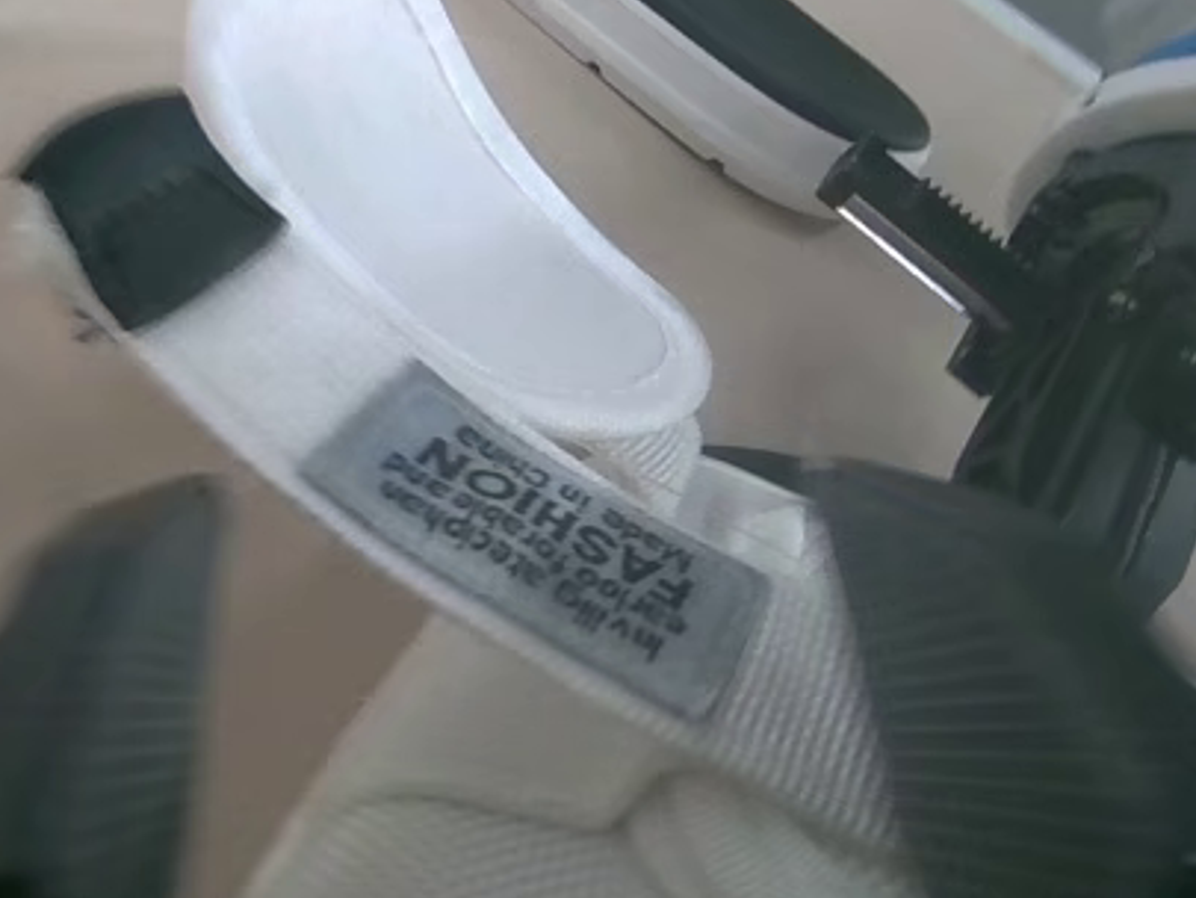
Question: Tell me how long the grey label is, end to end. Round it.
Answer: 4 centimeters

